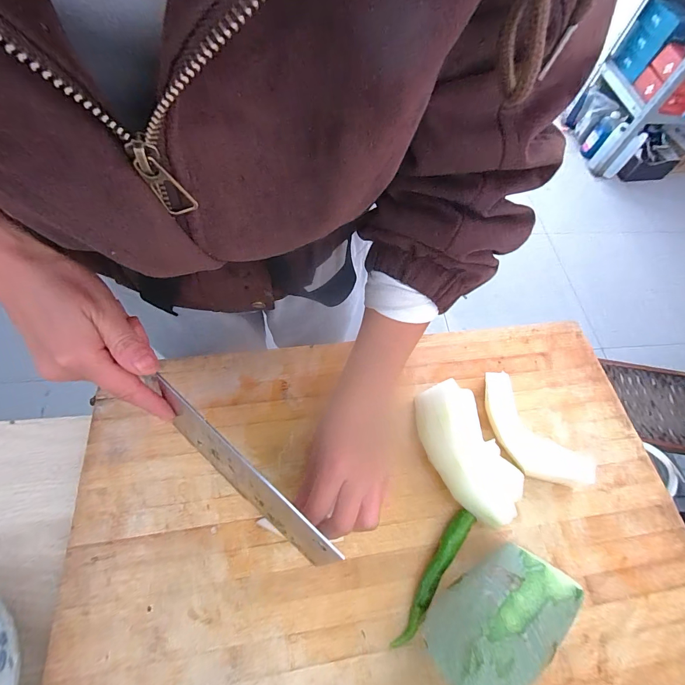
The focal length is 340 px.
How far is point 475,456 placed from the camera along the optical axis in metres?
0.311

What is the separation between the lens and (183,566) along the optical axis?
0.290 metres

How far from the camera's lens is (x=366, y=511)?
0.259 metres

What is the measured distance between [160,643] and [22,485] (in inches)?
7.90

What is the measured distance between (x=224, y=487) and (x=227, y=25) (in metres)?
0.329

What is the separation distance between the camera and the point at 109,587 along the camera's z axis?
279mm

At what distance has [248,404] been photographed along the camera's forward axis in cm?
35.8

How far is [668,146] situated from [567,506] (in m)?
2.098

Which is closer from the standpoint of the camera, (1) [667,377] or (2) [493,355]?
(2) [493,355]

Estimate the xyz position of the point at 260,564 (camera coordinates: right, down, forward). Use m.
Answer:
(-0.071, 0.192, 0.296)

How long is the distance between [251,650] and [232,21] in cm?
37.7

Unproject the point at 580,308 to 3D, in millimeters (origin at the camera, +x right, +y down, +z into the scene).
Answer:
(887, -125, 1276)

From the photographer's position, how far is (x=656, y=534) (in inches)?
12.77

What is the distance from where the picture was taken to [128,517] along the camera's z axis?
0.304 meters

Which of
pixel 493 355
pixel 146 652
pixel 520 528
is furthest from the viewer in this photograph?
pixel 493 355

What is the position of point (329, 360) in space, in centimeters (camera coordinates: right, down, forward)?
(-1.5, 2.0, 39.1)

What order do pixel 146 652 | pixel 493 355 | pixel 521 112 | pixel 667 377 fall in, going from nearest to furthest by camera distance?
pixel 521 112 → pixel 146 652 → pixel 493 355 → pixel 667 377

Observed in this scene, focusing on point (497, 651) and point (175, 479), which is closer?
point (497, 651)

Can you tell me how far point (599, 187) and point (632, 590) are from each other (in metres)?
2.096

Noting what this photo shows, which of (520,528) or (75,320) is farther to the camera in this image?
(520,528)

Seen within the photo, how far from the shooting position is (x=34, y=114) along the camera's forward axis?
10.5 cm

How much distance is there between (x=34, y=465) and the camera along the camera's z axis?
1.100 feet

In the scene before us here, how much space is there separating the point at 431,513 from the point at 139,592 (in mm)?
257
